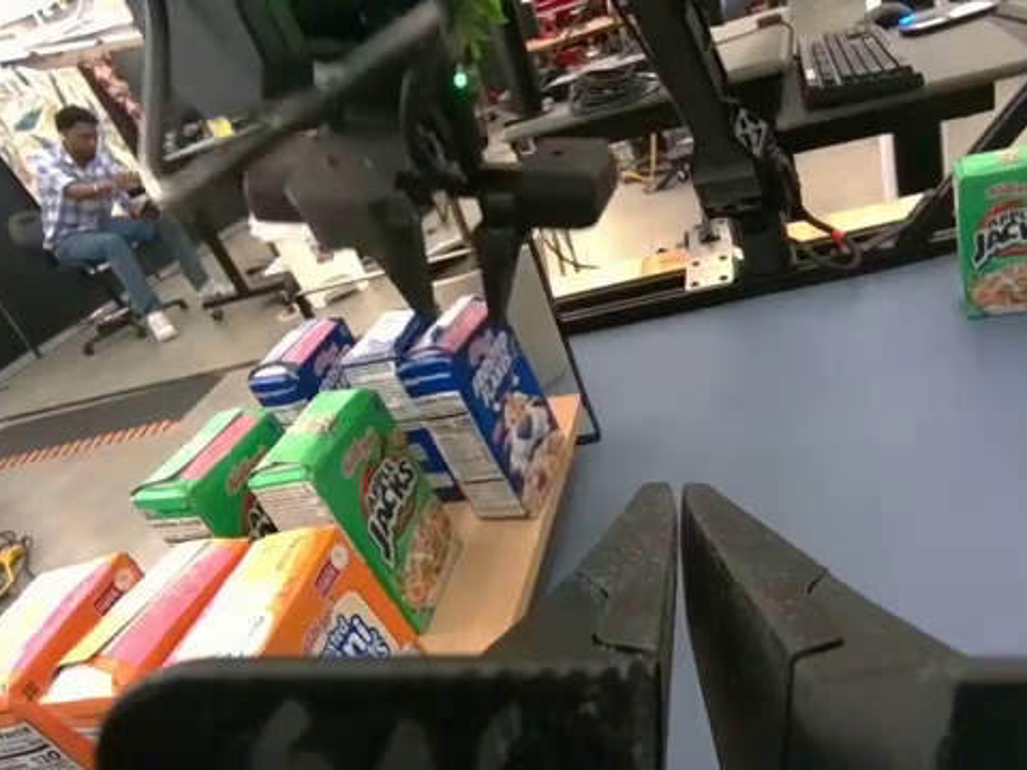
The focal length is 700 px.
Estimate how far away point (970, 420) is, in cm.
46.3
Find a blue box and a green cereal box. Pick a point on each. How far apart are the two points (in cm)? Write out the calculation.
Blue box: at (471, 386), depth ≈ 40.4 cm
Green cereal box: at (1015, 182), depth ≈ 49.6 cm
Gap across the image ≈ 40.0 cm
Depth gap = 49.6 - 40.4 = 9.2 cm
Distance = √(gap across the image² + depth gap²) = √(40.0² + 9.2²) = 41.0 cm
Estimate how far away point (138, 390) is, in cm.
345.0
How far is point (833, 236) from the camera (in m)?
0.687
